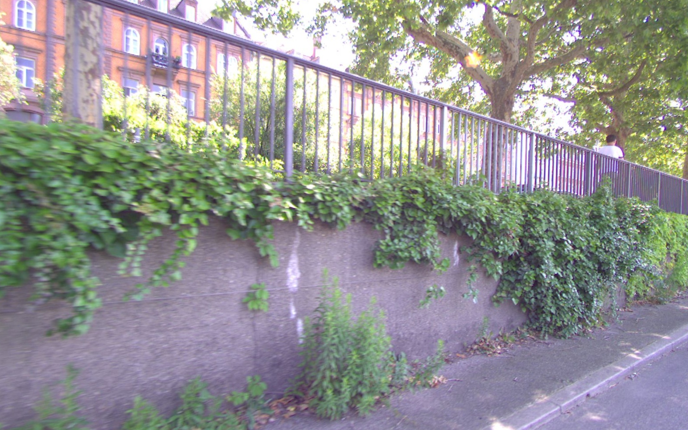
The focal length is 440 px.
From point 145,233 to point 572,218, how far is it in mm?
5050

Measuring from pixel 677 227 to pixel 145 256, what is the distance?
441 inches

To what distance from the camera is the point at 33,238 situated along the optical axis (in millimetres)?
2040

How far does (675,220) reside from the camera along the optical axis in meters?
9.48

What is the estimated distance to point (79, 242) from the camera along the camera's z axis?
2.29m

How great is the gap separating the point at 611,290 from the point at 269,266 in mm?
5378

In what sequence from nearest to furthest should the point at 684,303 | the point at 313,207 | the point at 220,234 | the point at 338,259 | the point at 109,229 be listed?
the point at 109,229
the point at 220,234
the point at 313,207
the point at 338,259
the point at 684,303

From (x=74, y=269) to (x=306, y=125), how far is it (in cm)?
201

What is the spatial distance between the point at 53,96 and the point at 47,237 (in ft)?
2.79

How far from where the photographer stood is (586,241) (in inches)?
222

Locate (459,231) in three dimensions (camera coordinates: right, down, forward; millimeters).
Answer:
(1224, 169, 4593)

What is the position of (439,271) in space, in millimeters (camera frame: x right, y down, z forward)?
(926, 529, 4204)

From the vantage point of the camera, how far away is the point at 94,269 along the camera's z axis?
252cm

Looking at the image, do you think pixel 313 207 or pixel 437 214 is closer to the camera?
pixel 313 207

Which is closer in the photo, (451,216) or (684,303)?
(451,216)

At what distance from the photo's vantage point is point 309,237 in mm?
3471

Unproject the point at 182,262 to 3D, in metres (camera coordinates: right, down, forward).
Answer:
(-1.04, 0.30, 2.84)

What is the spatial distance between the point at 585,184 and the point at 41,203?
7499 millimetres

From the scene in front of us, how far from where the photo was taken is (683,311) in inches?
298

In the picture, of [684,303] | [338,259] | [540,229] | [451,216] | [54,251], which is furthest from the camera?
[684,303]

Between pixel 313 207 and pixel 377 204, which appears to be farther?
pixel 377 204

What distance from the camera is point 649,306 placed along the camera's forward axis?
7.84 metres

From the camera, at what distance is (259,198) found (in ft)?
9.77
